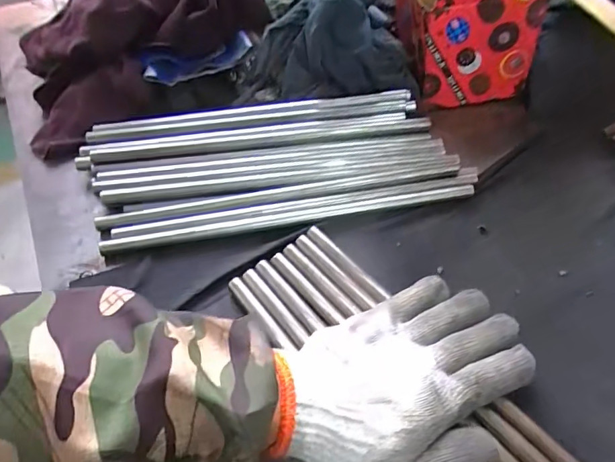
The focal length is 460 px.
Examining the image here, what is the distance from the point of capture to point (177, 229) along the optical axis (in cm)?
42.9

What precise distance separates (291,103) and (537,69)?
30.7 centimetres

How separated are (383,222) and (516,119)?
0.23 m

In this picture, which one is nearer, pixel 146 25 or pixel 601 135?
pixel 601 135

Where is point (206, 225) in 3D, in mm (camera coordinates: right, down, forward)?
(-94, -5, 431)

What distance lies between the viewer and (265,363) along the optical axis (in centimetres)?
24.3

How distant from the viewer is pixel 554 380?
322mm

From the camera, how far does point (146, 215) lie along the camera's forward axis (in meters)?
0.44

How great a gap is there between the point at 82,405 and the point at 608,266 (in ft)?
1.34

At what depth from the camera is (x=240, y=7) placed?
58.8 cm

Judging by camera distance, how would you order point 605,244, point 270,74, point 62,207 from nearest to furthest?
point 605,244 → point 62,207 → point 270,74

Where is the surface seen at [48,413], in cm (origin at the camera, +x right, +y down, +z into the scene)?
(-11.7, 8.3, 20.9)

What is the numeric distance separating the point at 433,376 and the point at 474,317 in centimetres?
7.3

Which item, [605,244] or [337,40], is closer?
[605,244]

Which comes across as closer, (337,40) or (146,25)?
(337,40)

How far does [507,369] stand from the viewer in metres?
0.30

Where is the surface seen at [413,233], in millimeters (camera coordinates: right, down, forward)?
(99, 2, 431)

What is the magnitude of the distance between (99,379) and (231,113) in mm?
352

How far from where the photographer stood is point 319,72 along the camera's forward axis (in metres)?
0.52

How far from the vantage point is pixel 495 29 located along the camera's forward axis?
488mm

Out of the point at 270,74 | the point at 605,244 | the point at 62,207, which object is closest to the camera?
the point at 605,244

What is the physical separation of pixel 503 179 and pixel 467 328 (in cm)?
20.1

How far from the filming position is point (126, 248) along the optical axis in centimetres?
42.3
